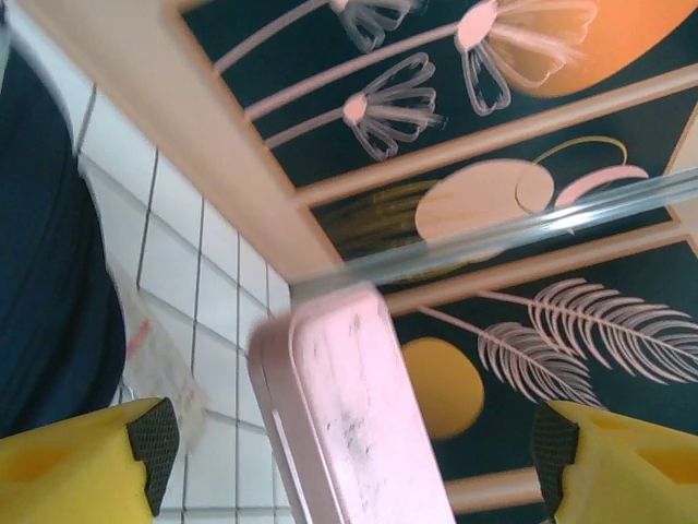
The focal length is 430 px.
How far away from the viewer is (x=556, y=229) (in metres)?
0.821

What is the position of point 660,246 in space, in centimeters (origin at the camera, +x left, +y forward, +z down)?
(-55.3, 75.4, -3.2)

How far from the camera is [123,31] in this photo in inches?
17.20

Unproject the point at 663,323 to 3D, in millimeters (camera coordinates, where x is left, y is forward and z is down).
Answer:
(-520, 701, 97)

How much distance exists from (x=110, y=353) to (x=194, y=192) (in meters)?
0.386

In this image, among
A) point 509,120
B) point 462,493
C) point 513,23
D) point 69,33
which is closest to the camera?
point 69,33

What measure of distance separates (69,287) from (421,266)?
2.340 feet

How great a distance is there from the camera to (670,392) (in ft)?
2.153

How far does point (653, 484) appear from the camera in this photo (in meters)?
0.060

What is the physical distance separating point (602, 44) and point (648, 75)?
10.6 centimetres

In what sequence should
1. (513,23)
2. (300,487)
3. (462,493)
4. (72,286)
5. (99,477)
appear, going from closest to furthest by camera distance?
(99,477) < (300,487) < (72,286) < (513,23) < (462,493)

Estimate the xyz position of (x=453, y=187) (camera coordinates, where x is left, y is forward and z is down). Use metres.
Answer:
(-0.180, 0.729, -0.131)

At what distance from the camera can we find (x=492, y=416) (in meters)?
0.724

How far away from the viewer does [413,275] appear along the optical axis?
0.888 metres

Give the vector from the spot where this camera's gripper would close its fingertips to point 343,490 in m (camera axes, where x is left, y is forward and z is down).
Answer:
(0.003, 0.074, 0.054)

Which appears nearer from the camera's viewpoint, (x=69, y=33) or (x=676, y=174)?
(x=69, y=33)

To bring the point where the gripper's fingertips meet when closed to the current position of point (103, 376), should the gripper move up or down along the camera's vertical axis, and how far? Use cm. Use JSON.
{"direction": "down", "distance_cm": 3.1}

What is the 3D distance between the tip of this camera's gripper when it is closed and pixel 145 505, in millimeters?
44

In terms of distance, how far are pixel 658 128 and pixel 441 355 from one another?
0.510 meters

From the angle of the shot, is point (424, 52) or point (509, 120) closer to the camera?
point (424, 52)

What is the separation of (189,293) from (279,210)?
0.807ft

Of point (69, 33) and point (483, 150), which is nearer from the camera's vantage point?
point (69, 33)

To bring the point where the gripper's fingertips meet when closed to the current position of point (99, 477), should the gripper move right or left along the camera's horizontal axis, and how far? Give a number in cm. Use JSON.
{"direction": "left", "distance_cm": 4.0}

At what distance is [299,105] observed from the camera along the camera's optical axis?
0.552 metres

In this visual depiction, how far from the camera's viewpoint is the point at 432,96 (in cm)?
56.6

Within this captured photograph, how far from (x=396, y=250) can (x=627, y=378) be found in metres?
0.451

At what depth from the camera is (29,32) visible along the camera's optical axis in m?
0.392
